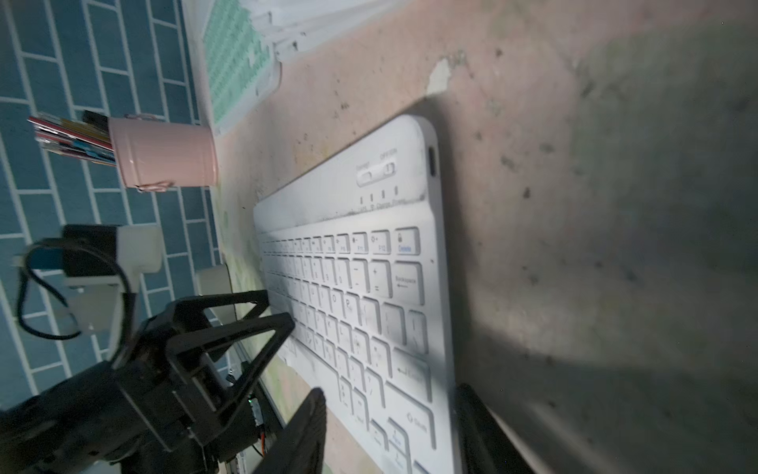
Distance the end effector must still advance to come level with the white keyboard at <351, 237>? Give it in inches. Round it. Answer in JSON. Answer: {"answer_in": 2}
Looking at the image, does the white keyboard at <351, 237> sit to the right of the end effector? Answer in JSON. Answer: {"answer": false}
